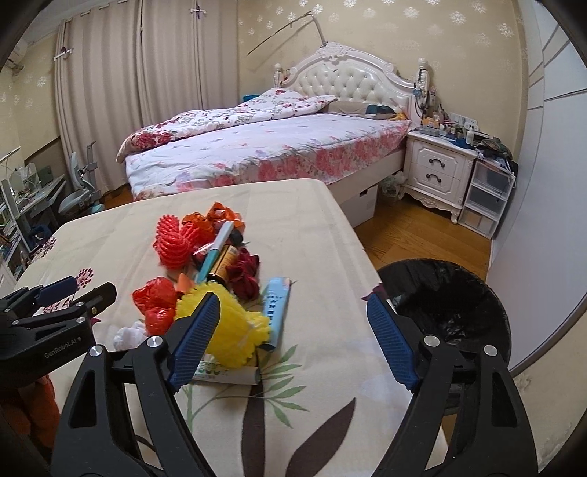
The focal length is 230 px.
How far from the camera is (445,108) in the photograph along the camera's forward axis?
4.355ft

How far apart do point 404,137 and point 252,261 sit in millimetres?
1510

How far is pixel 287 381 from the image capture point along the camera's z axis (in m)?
0.153

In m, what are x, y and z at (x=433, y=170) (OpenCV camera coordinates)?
(0.977, -0.468, 1.323)

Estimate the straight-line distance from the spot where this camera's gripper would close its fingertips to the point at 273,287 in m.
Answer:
0.103

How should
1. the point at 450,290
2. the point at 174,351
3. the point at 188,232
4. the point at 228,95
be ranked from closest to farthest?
the point at 174,351 → the point at 188,232 → the point at 450,290 → the point at 228,95

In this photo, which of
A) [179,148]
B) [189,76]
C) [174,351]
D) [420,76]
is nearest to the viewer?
[174,351]

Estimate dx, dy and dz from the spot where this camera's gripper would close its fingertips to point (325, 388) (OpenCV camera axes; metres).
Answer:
(0.023, 0.081, 0.016)

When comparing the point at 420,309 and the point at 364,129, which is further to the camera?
the point at 364,129

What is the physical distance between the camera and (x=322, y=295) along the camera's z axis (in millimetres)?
222

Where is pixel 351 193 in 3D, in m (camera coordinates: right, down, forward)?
(0.302, -0.231, 1.159)

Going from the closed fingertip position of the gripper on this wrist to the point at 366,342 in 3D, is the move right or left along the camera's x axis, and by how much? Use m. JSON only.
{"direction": "right", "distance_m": 0.062}

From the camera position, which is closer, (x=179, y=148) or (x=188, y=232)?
(x=188, y=232)

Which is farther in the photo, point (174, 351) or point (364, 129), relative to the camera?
point (364, 129)

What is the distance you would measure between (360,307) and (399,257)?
42.00 inches

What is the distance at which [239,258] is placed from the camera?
24.3 cm

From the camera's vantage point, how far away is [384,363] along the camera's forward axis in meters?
0.157

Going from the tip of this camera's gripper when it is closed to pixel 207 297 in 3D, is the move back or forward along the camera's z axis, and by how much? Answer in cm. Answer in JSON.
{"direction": "back", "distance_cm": 2.4}

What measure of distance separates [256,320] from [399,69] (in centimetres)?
219.0

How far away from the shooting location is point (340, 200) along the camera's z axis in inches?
43.60

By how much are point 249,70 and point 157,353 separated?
3.522 metres

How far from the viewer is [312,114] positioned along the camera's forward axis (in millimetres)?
1653

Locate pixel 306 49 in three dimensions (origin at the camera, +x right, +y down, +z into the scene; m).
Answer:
(0.132, -2.135, 1.921)

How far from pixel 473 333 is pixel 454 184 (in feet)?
4.494

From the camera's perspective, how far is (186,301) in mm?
136

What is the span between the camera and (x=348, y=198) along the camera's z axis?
1.161 meters

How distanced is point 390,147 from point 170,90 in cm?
250.5
